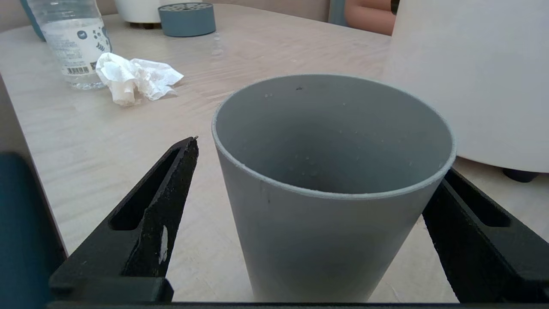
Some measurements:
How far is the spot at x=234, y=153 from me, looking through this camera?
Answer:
Roughly 4.3 in from the viewpoint.
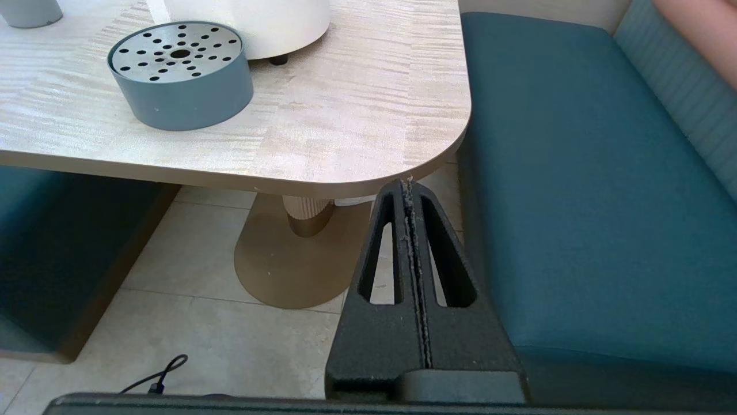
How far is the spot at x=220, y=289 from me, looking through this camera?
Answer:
Roughly 42.2 in from the viewpoint.
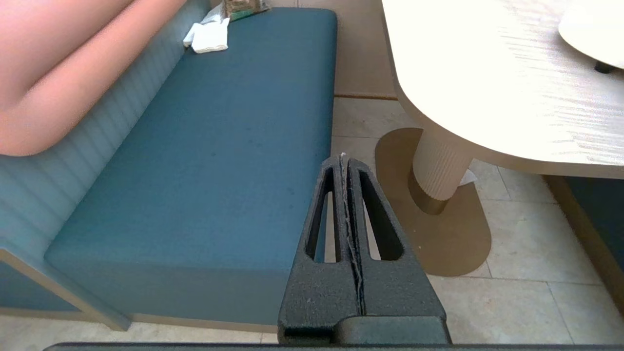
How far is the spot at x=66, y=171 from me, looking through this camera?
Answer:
Roughly 23.3 in from the viewpoint.
